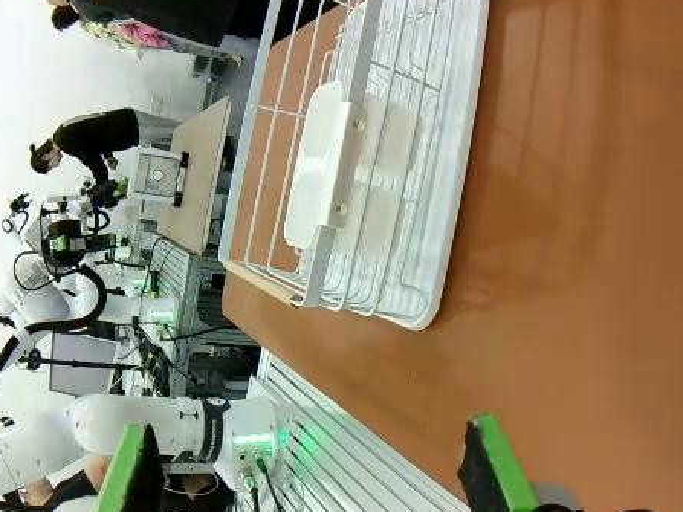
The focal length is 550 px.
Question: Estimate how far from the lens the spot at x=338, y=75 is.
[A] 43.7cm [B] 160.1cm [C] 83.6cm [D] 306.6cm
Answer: [C] 83.6cm

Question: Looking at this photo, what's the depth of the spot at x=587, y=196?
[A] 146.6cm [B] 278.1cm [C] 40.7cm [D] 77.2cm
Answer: [C] 40.7cm

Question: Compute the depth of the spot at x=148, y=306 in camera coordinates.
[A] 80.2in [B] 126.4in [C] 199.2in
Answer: [A] 80.2in

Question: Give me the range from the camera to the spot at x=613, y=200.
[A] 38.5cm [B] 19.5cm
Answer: [A] 38.5cm

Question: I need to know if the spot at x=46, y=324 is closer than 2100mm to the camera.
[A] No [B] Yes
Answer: [B] Yes

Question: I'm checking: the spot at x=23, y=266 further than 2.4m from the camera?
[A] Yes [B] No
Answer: [B] No

